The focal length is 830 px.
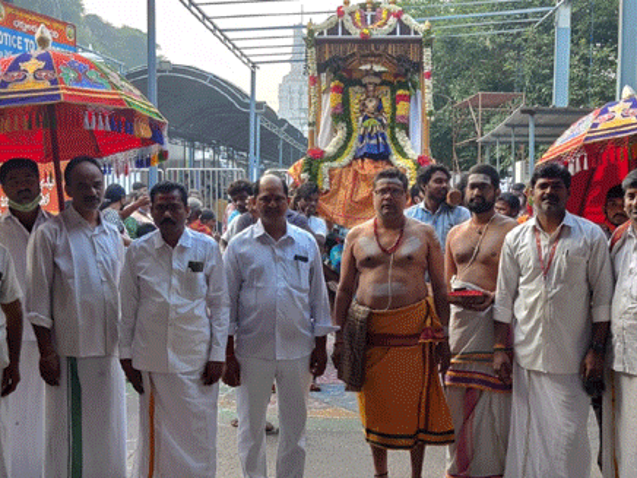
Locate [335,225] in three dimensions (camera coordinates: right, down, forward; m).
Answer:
(0.24, -0.19, 12.00)

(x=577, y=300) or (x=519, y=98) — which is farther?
(x=519, y=98)

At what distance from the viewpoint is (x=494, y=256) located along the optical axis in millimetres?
5199

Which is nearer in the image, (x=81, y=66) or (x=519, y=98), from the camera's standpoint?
(x=81, y=66)

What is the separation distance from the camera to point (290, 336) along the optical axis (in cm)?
504

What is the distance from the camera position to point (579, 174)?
600 cm

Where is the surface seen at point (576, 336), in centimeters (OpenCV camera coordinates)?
(143, 54, 457)

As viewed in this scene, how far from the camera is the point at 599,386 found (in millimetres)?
4555

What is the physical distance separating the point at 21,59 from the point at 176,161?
34.3m

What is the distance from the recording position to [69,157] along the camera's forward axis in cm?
613

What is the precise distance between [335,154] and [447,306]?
766cm

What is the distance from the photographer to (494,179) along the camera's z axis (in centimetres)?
534

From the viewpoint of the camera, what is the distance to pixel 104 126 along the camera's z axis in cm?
508

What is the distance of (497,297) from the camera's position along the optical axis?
4.86 meters

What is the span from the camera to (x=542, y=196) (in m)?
4.74

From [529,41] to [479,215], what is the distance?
22.5 metres

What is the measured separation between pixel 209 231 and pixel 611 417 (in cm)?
770

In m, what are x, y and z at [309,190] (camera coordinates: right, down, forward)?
(-0.10, -0.52, 8.93)

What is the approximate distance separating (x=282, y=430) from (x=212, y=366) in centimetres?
62

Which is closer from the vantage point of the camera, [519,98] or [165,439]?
[165,439]

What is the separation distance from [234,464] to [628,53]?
11.5m
